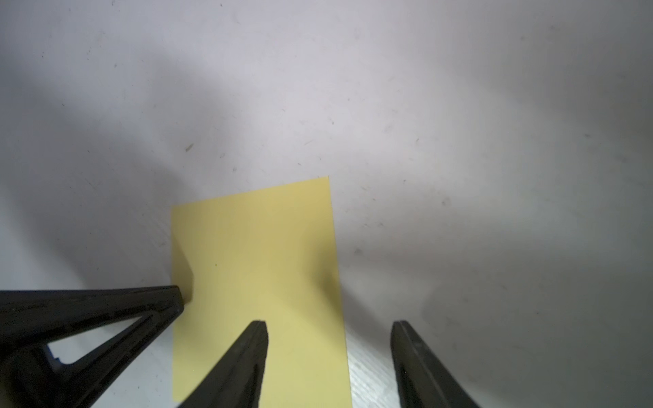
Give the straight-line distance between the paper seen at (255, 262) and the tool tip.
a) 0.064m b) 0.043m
a
